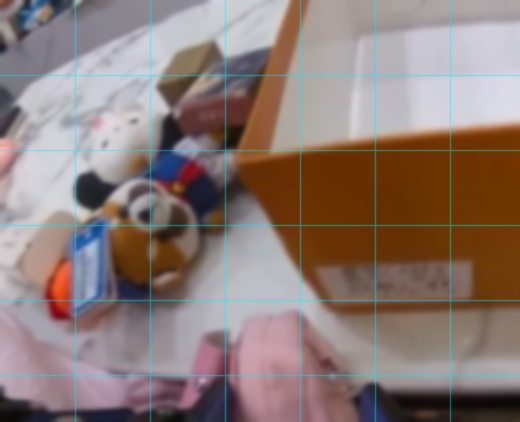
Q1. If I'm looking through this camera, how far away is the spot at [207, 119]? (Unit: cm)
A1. 28.1 centimetres

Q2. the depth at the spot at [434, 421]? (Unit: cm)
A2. 8.3 centimetres

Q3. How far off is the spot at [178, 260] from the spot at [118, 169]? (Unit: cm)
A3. 7.7 centimetres

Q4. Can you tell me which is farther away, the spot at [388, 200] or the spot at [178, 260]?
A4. The spot at [178, 260]

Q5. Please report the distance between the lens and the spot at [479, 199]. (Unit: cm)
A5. 14.0 centimetres

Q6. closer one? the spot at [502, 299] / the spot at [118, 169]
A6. The spot at [502, 299]

